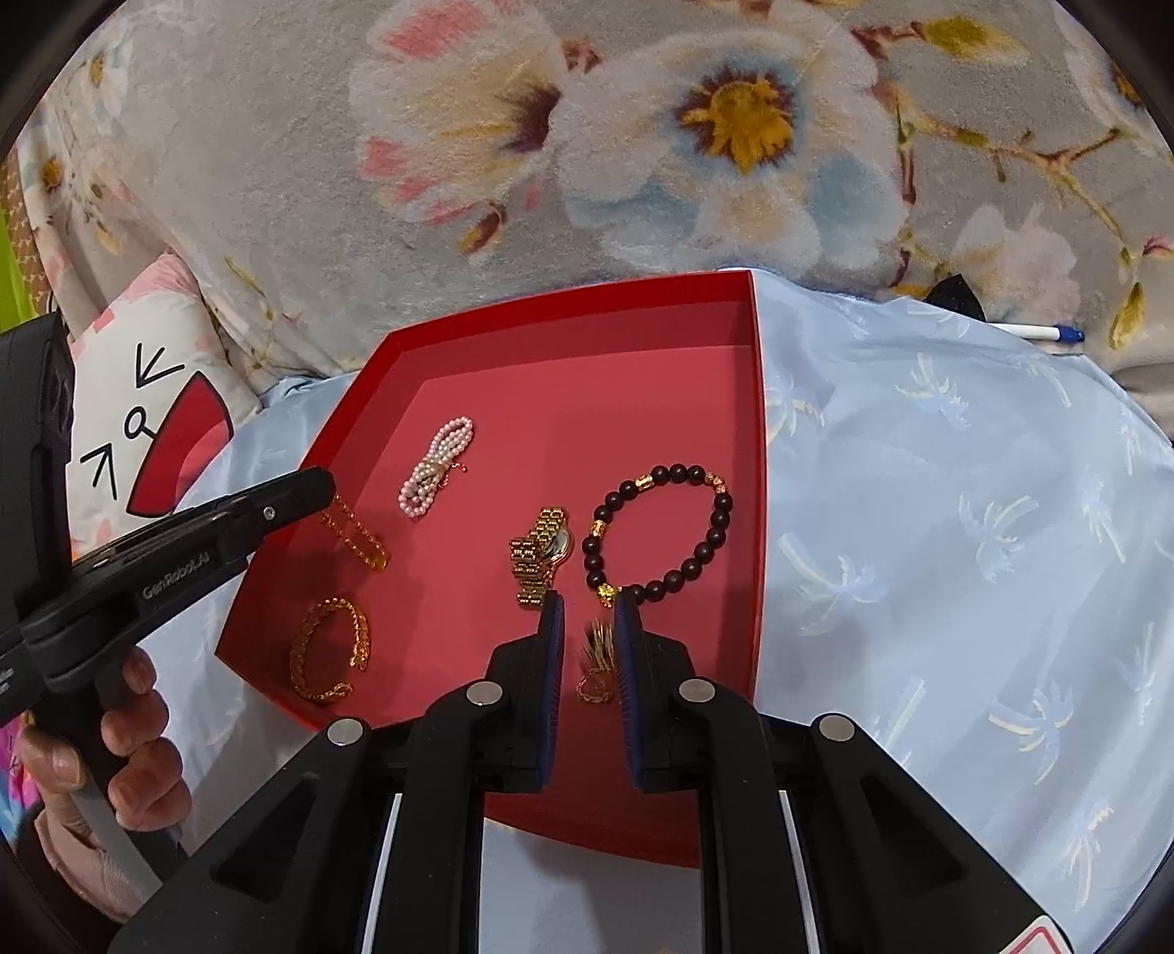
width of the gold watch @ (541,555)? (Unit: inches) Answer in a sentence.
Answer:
Measured across, the gold watch @ (541,555) comes to 1 in.
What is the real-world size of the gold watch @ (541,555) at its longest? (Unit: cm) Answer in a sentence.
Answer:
The actual length of the gold watch @ (541,555) is close to 4 cm.
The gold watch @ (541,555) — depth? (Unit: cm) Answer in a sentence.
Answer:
Seen from the camera, the gold watch @ (541,555) lies at a depth of 19 cm.
